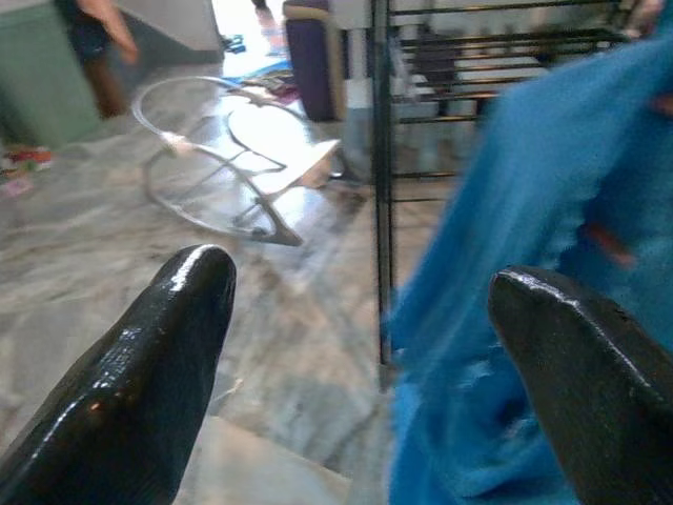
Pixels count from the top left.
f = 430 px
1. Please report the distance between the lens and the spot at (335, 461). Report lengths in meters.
0.804
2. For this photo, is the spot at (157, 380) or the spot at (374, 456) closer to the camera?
spot at (157, 380)
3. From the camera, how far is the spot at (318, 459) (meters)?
0.807
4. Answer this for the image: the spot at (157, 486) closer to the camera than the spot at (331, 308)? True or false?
True
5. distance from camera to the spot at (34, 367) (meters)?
0.997
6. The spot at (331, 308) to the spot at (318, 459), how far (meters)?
0.367
